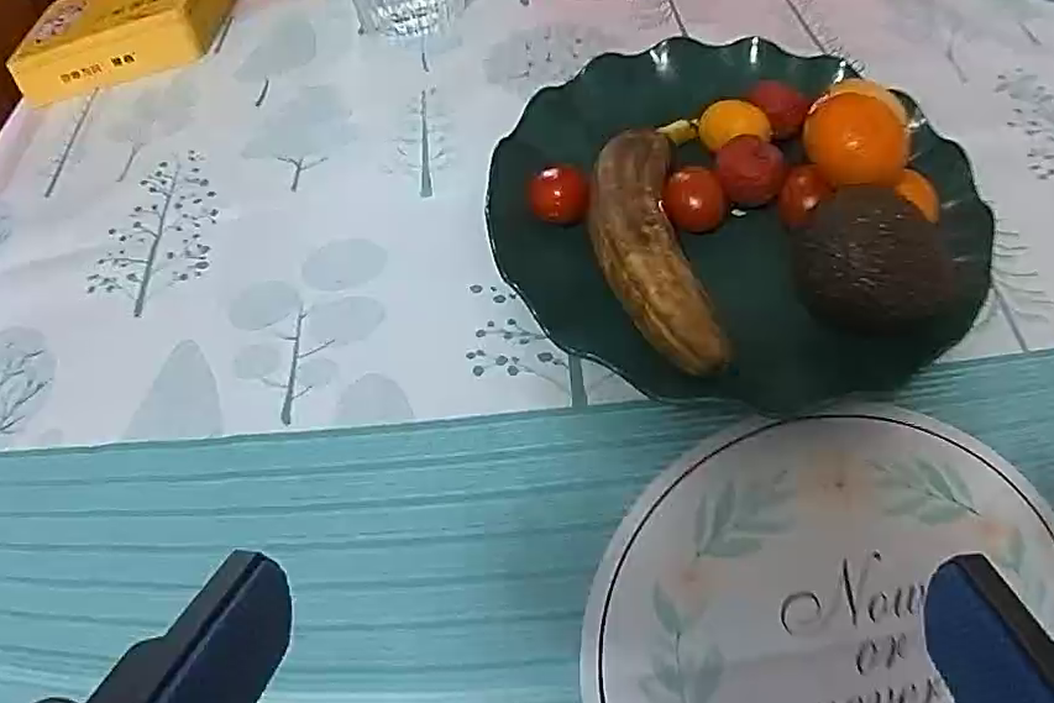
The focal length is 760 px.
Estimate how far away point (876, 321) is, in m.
0.293
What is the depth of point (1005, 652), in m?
0.083
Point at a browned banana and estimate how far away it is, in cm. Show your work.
Position in the image: (645, 248)
Opposite edges: (602, 273), (681, 249)
Apparent size = sqrt((681 - 602)**2 + (273 - 249)**2) = 83 px
Actual size ~ 3.5 cm
Distance = focal length * actual size / apparent size = 760 * 3.5 / 83 = 32.0 cm
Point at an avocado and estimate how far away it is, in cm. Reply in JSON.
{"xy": [874, 257], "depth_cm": 28.2}
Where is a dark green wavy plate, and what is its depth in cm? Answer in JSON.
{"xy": [529, 237], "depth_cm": 33.9}
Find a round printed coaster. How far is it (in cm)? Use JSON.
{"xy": [800, 694], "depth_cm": 24.3}
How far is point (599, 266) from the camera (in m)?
0.331
